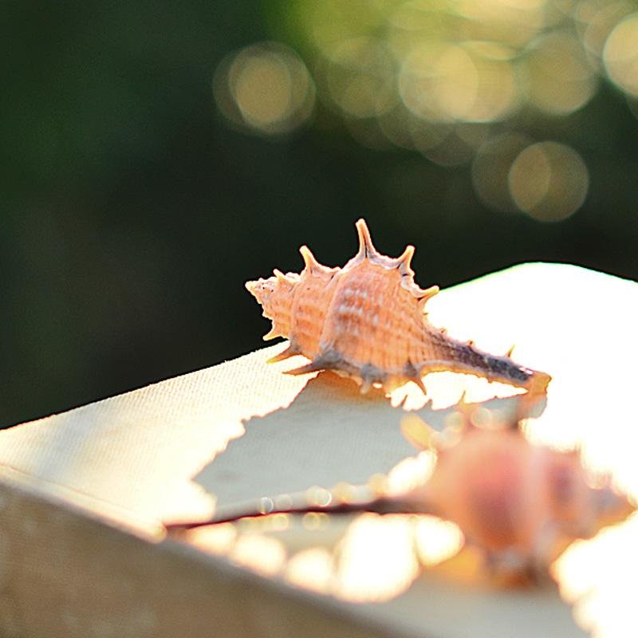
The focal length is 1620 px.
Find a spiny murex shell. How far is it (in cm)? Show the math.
Location: (372, 322)
Endpoints: (248, 281), (547, 382)
Span in the image = sqrt((547 - 248)^2 + (382 - 281)^2) = 316 px
Actual span: about 7.0 cm
Depth = focal length * actual span / span in the image = 1620 * 7.0 / 316 = 35.9 cm
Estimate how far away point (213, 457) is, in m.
0.331
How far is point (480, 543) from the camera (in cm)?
28.6
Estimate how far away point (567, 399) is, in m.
0.359
